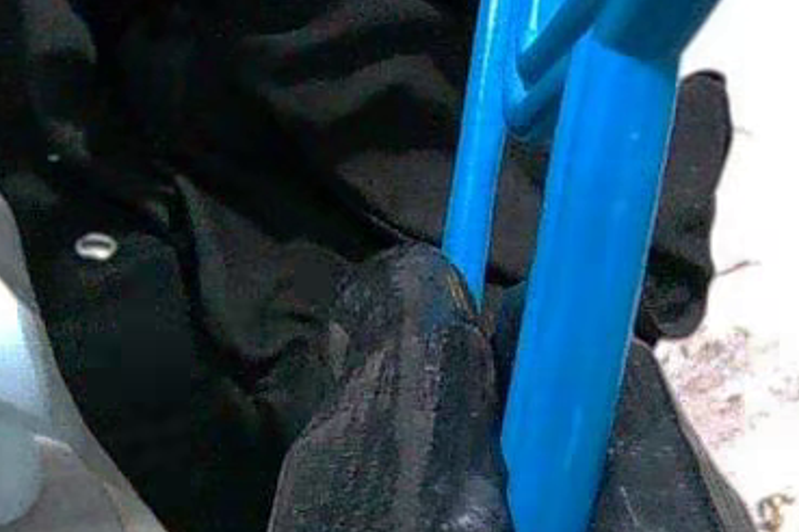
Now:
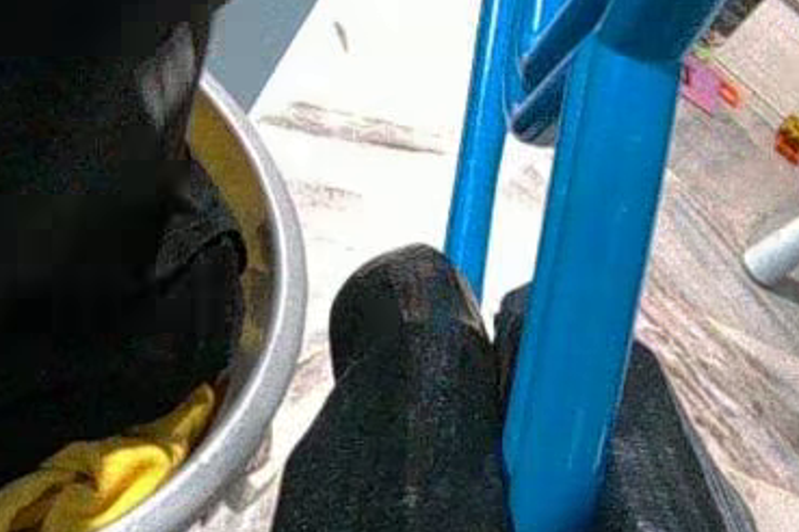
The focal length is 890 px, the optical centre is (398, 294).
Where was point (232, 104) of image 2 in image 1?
hidden
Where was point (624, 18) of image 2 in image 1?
on the gripper
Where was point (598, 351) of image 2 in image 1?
on the gripper
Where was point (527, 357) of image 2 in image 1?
on the gripper
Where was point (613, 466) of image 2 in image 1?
on the gripper
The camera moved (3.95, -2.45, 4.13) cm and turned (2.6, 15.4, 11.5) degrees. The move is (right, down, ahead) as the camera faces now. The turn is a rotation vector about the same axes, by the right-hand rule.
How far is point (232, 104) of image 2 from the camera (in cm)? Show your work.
In image 1: hidden, so can't triangulate
Depth by eye ≈ 35.0 cm
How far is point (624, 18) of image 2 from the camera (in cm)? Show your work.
In image 1: it moves with the camera, so can't triangulate
Depth by eye ≈ 6.1 cm
